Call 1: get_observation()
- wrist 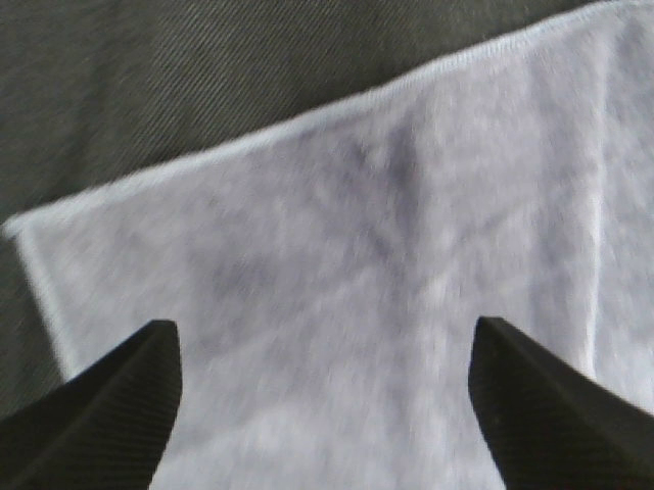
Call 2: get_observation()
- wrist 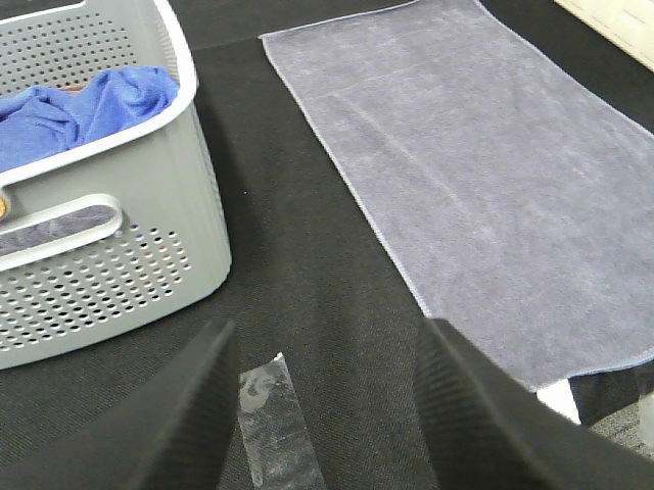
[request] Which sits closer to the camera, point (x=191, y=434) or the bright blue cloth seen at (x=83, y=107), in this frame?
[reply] point (x=191, y=434)
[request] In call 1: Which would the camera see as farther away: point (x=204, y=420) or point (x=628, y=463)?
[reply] point (x=204, y=420)
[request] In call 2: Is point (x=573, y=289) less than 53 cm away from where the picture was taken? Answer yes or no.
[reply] yes
